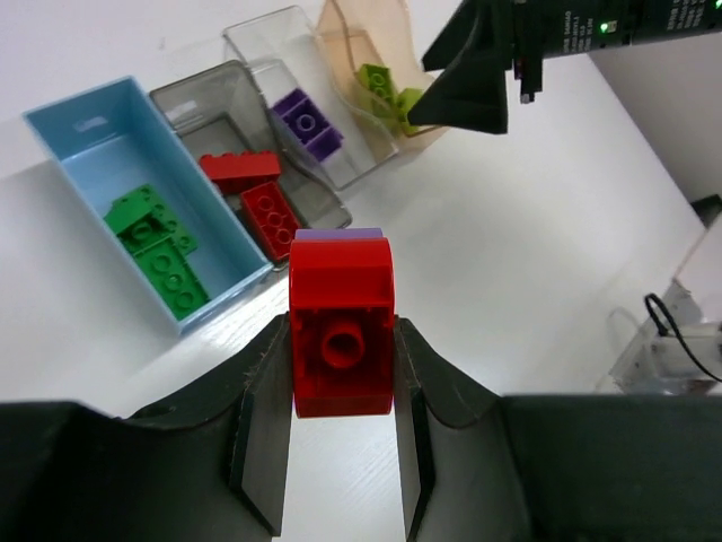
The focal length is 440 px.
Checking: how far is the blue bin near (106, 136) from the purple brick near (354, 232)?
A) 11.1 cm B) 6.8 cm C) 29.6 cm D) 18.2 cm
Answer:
C)
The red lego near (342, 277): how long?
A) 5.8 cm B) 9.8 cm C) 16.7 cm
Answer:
A)
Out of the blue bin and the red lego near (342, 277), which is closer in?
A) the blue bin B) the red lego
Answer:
B)
